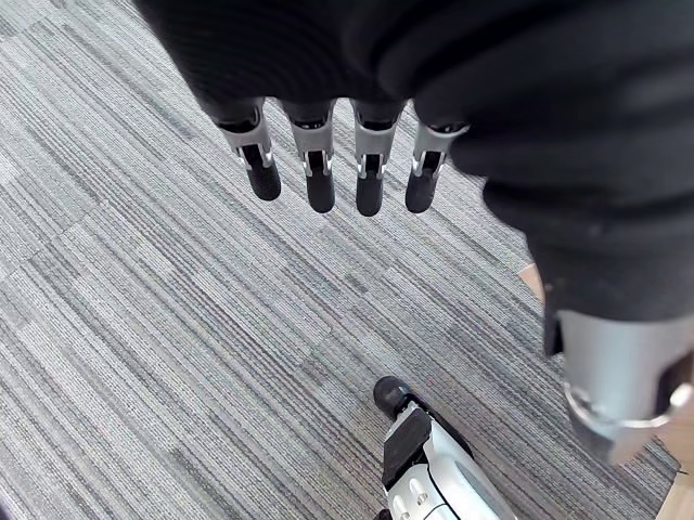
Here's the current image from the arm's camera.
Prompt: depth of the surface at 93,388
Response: 51cm

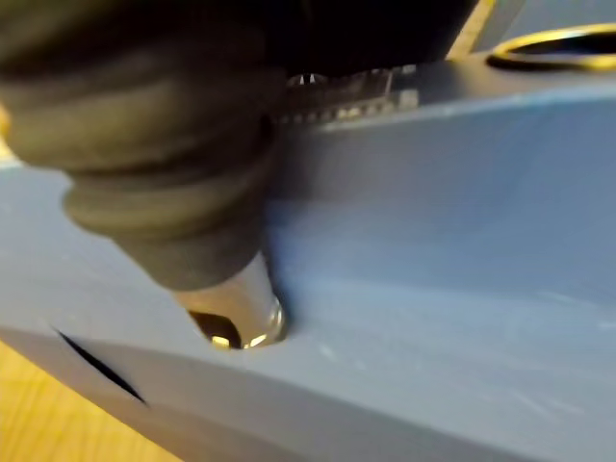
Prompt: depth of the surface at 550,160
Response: 4cm

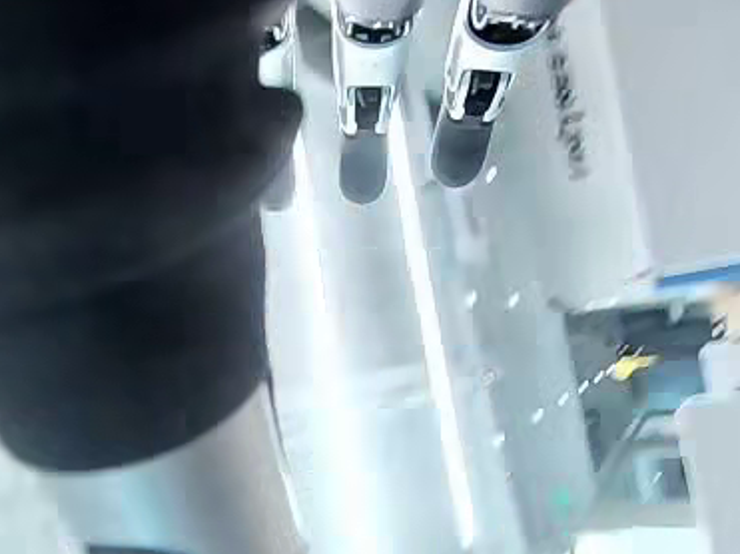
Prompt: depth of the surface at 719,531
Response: 108cm

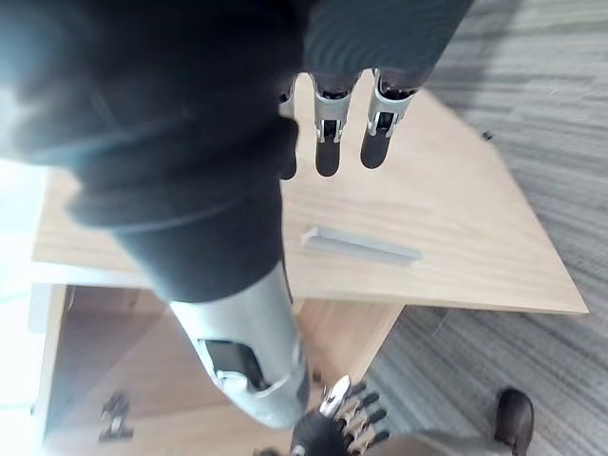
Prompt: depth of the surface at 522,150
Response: 71cm

